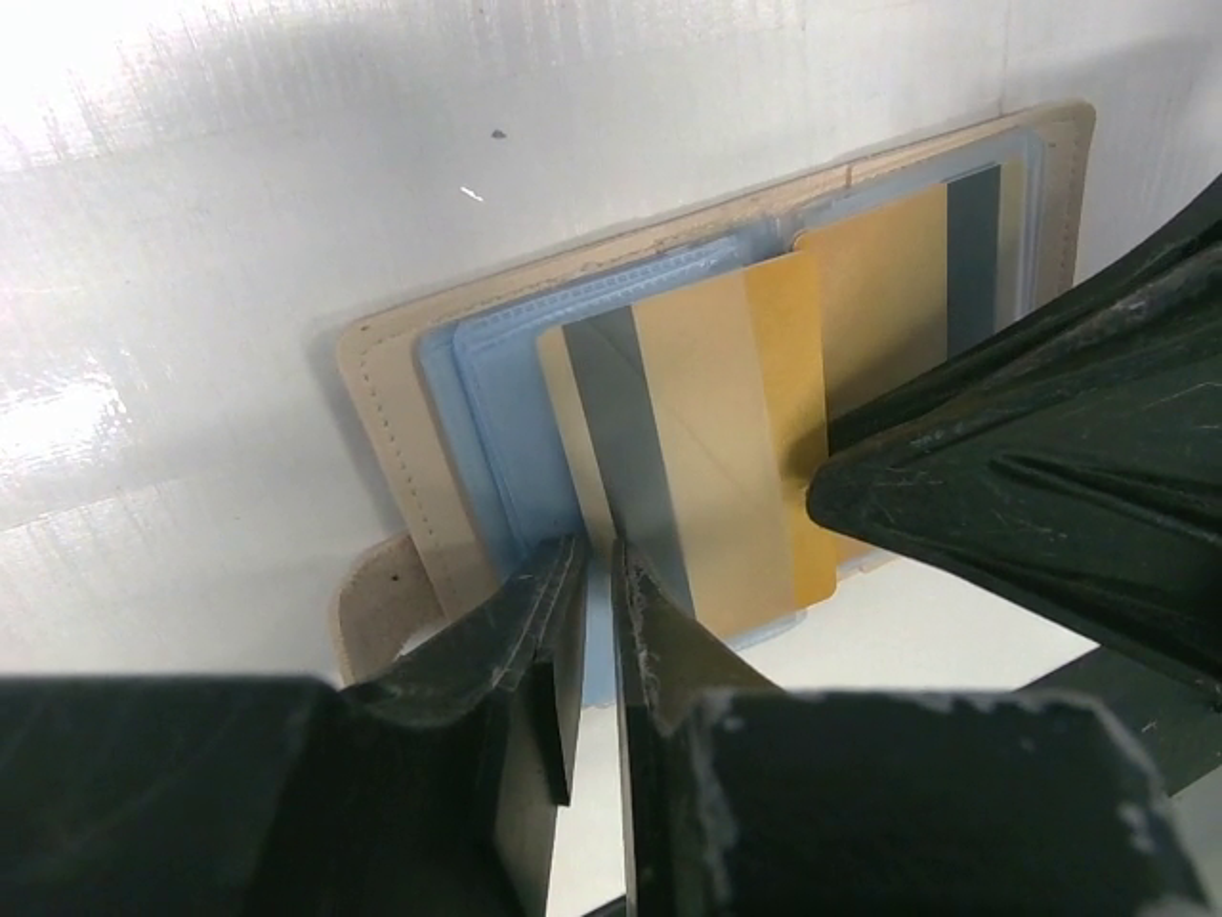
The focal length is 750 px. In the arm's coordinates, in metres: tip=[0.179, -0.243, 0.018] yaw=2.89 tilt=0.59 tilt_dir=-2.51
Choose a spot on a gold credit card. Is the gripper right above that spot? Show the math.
Gold credit card: at (705, 438)
Where the gripper would land: (596, 547)
Gap right in the picture: about 0.022 m
Gap up in the picture: about 0.021 m
Picture right, in the arm's axes = (cos(yaw), sin(yaw)) = (cos(2.89), sin(2.89)) = (-0.969, 0.249)
Picture up, in the arm's axes = (-sin(yaw), cos(yaw)) = (-0.249, -0.969)
Move = gap right * picture right + gap up * picture up = 0.022 * (-0.969, 0.249) + 0.021 * (-0.249, -0.969) = (-0.027, -0.015) m
Goal = tip + move = (0.179, -0.243) + (-0.027, -0.015) = (0.152, -0.258) m
Length of the move = sqrt((-0.027)^2 + (-0.015)^2) = 0.031 m
Lined up (within 0.02 m)? 0.031 >= 0.02, so no
